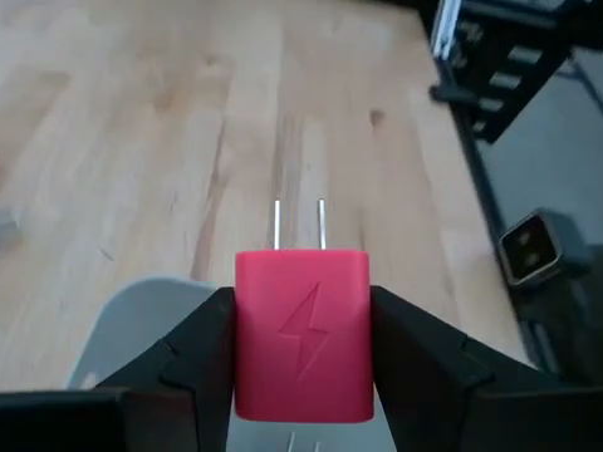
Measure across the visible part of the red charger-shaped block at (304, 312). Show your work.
Real size ≈ 3.8 cm
Edges: (304, 250), (304, 421)
Apparent size = 421 − 250 = 171 px
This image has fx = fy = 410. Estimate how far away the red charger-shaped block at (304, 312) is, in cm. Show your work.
Depth = focal length × real size ÷ apparent size = 410 × 3.8 ÷ 171 = 9.1 cm
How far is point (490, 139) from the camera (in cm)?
72.6
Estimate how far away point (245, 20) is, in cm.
47.3
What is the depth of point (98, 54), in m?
0.387
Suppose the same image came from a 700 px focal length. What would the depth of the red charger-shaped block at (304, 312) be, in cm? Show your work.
Depth = focal length × real size ÷ apparent size = 700 × 3.8 ÷ 171 = 15.6 cm
